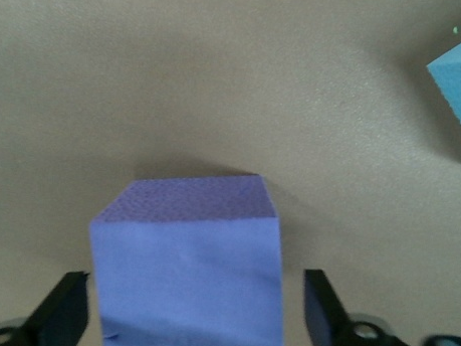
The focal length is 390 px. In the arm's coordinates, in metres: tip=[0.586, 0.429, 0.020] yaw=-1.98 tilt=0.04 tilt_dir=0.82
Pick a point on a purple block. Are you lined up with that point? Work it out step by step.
Purple block: at (187, 272)
Going straight down, the gripper lands at: (195, 279)
Gap right in the picture ~ 0.002 m
Gap up in the picture ~ 0.024 m
Picture right, in the arm's axes = (cos(yaw), sin(yaw)) = (cos(-1.98), sin(-1.98)) = (-0.398, -0.917)
Picture up, in the arm's axes = (-sin(yaw), cos(yaw)) = (0.917, -0.398)
Move = gap right * picture right + gap up * picture up = 0.002 * (-0.398, -0.917) + 0.024 * (0.917, -0.398) = (0.021, -0.011) m
Goal = tip + move = (0.586, 0.429) + (0.021, -0.011) = (0.607, 0.418) m
Length of the move = sqrt(0.021**2 + (-0.011)**2) = 0.024 m
Lined up (within 0.02 m)? 0.024 >= 0.02, so no
